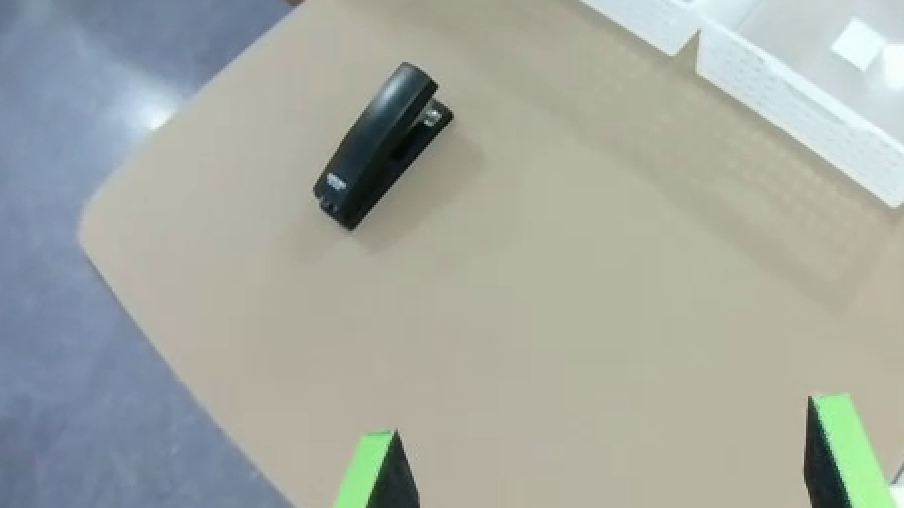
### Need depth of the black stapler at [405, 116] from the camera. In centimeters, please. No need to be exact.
Maybe 49 cm.

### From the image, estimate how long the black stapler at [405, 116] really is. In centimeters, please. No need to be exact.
12 cm.

